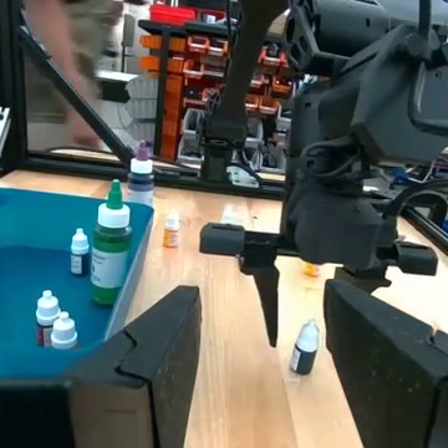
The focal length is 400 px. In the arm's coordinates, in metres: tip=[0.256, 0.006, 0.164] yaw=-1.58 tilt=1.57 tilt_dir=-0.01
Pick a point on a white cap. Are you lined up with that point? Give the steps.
White cap: pixel (64, 334)
Going straight down, the gripper lands: below the image
Error right in the image ≈ -0.103 m
Error up in the image ≈ 0.127 m
Image right, in the arm's axes = (cos(yaw), sin(yaw)) = (cos(-1.58), sin(-1.58)) = (-0.009, -1.000)
Image up, in the arm's axes = (-sin(yaw), cos(yaw)) = (1.000, -0.009)
Move = error right · image right + error up · image up = -0.103 · (-0.009, -1.000) + 0.127 · (1.000, -0.009) = (0.128, 0.102) m
Goal = tip + move = (0.256, 0.006) + (0.128, 0.102) = (0.384, 0.108) m
Distance to move = √(0.128² + 0.102²) = 0.164 m
Lined up (within 0.02 m)? 0.164 ≥ 0.02, so no
